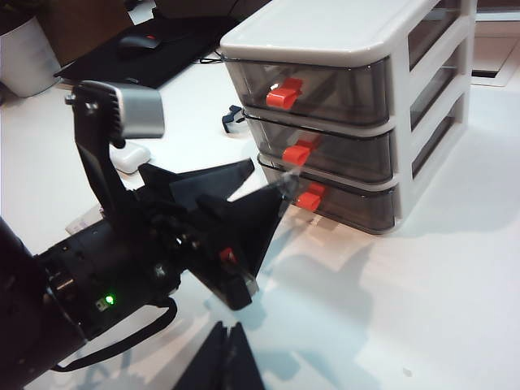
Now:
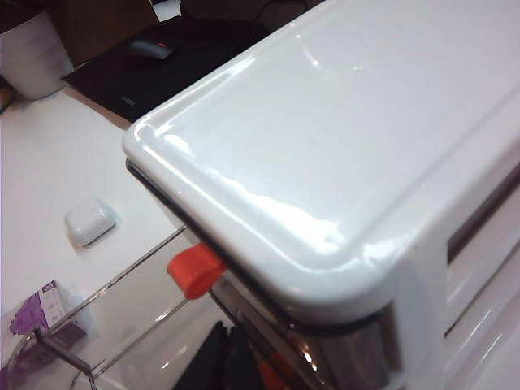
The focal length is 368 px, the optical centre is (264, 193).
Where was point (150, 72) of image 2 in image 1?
[143, 60]
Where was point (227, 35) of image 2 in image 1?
[205, 27]
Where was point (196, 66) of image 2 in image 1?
[184, 50]
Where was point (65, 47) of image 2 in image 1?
[51, 50]
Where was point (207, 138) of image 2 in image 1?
[268, 23]
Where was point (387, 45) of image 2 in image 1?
out of view
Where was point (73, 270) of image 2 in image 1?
hidden
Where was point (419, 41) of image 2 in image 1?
out of view
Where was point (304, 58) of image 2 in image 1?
out of view
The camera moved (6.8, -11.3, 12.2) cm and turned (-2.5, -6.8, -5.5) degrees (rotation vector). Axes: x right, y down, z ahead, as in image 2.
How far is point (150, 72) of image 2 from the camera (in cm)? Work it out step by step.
Match in image 1: (143, 60)
Lens distortion: small
Corrected for the turn = (143, 60) rotated by (2.5, 6.8, 5.5) degrees = (202, 37)
Shift in x = 202 - 150 = 52 px
Pixels from centre = 202 - 264 = -62 px
Depth = (focal length * move right - pixels from centre * move ahead) / shift = (368 * 6.8 - (-62) * 12.2) / 52 = (2502.4 - (-756.4)) / 52 = 3258.8 / 52 = 62.7 cm
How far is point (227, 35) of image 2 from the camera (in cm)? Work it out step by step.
Match in image 1: (205, 27)
Lens distortion: small
Corrected for the turn = (205, 27) rotated by (2.5, 6.8, 5.5) degrees = (265, 6)
Shift in x = 265 - 227 = 38 px
Pixels from centre = 265 - 264 = 1 px
Depth = (focal length * move right - pixels from centre * move ahead) / shift = (368 * 6.8 - 1 * 12.2) / 38 = (2502.4 - 12.2) / 38 = 2490.2 / 38 = 65.5 cm
